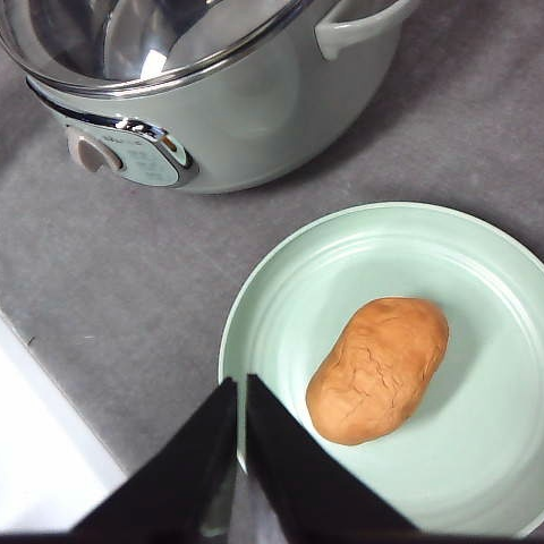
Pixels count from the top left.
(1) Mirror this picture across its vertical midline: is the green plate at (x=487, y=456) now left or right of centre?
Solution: left
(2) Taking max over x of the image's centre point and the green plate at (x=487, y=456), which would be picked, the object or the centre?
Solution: the object
